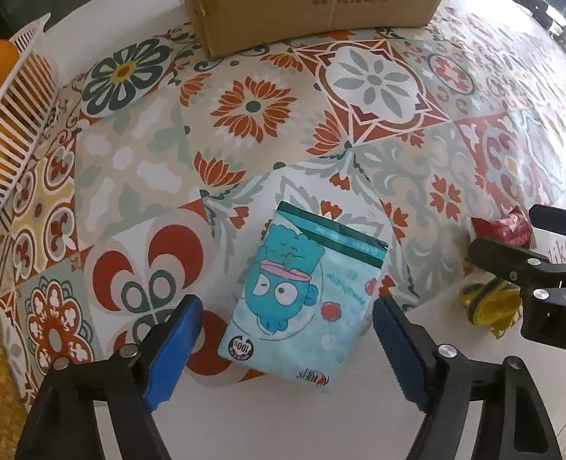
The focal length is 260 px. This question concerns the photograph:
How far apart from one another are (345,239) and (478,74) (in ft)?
0.805

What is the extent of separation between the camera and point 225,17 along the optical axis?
0.419 feet

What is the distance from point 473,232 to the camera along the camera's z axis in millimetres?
130

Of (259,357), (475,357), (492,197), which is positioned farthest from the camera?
(492,197)

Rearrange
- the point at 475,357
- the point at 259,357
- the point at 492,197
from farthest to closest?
the point at 492,197 > the point at 475,357 > the point at 259,357

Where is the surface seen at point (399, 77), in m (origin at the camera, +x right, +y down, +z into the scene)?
(0.090, -0.118, 0.165)

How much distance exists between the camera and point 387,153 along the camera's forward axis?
5.82 inches

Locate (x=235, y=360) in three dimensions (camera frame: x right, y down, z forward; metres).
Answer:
(-0.019, 0.053, 0.096)

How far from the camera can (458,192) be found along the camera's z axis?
0.143 meters

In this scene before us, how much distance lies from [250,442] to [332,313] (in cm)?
9.2

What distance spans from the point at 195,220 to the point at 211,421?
11.3 centimetres

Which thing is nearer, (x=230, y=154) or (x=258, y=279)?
(x=258, y=279)

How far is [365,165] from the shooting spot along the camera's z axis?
14.5cm

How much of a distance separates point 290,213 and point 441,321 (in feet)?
0.351

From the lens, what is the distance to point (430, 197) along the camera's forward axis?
0.142 meters

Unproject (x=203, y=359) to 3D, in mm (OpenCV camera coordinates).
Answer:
(-41, 67, 120)

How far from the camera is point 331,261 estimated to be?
0.105 meters

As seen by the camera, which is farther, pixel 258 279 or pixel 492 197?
pixel 492 197

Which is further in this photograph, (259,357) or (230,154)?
(230,154)

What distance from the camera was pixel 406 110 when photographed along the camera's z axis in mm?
157

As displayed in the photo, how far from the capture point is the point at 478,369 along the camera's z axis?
0.182 feet

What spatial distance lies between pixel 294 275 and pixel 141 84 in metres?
0.186
